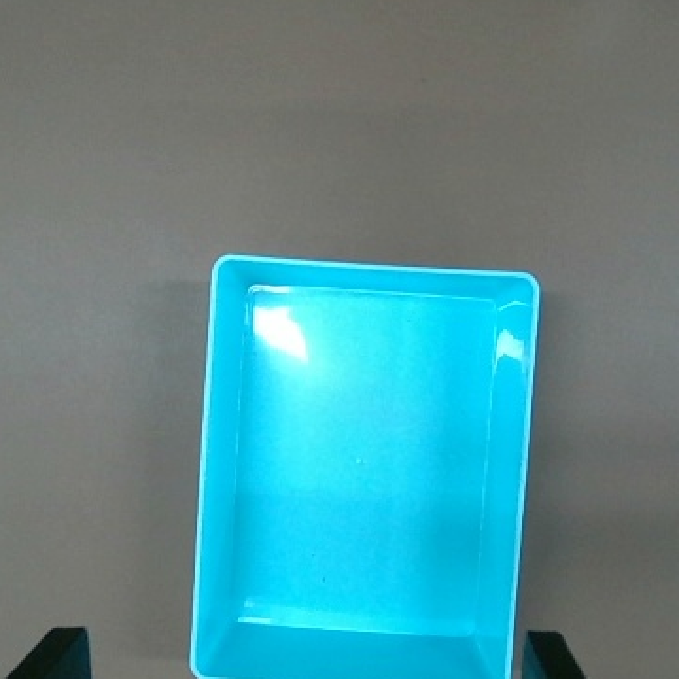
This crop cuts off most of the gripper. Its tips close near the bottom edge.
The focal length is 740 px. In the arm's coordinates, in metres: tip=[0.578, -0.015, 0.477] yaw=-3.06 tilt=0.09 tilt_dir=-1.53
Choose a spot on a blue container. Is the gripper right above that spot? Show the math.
Blue container: at (224, 483)
Where the gripper would land: (340, 466)
Offset right in the image ≈ -0.095 m
Offset up in the image ≈ -0.008 m
Image right, in the arm's axes = (cos(yaw), sin(yaw)) = (cos(-3.06), sin(-3.06)) = (-0.997, -0.082)
Image up, in the arm's axes = (-sin(yaw), cos(yaw)) = (0.082, -0.997)
Move = offset right × image right + offset up × image up = -0.095 × (-0.997, -0.082) + (-0.008) × (0.082, -0.997) = (0.094, 0.016) m
Target = tip + move = (0.578, -0.015) + (0.094, 0.016) = (0.672, 0.001) m
Length of the move = √(0.094² + 0.016²) = 0.095 m
Lined up (within 0.02 m)? 0.095 ≥ 0.02, so no
